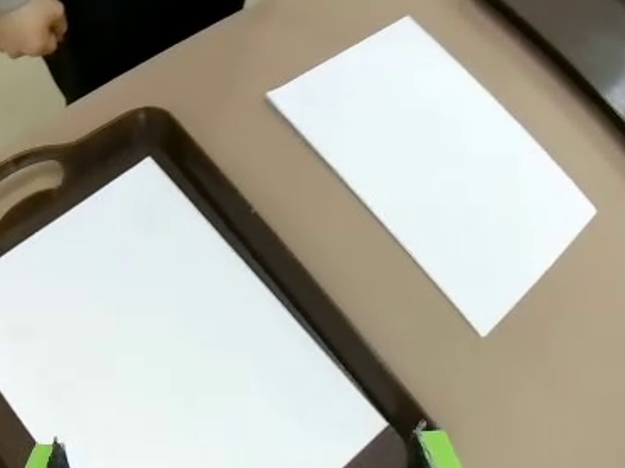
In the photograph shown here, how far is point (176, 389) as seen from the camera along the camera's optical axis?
0.432 m

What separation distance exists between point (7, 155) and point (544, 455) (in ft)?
1.751

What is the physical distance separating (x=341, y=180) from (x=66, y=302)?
26.0 centimetres

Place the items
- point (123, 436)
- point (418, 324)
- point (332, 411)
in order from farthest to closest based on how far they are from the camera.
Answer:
point (418, 324) → point (332, 411) → point (123, 436)

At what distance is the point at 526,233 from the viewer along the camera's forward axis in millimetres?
572

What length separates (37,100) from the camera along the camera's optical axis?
143.2 centimetres

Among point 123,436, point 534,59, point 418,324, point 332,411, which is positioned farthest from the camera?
point 534,59

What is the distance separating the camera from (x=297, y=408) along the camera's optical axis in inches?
17.59

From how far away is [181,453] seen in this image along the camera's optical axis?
413 mm

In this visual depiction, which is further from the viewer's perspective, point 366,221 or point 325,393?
point 366,221

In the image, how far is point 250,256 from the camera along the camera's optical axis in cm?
49.1

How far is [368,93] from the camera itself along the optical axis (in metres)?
0.597

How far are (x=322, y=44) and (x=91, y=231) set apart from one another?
30.8 centimetres

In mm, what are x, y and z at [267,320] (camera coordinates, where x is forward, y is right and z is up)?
(470, -35, -68)

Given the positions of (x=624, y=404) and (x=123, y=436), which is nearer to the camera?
(x=123, y=436)

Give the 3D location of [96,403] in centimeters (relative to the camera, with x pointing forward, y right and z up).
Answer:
(41.3, -15.7, -12.4)

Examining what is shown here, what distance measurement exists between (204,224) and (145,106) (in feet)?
0.437

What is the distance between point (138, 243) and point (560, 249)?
1.311 feet

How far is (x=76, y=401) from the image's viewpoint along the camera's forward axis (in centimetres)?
41.0

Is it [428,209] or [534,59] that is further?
[534,59]

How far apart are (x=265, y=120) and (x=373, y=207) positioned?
0.127 metres

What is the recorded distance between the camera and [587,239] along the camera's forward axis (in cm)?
58.9

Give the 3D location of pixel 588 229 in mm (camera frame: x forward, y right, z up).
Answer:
(595, 290, 9)
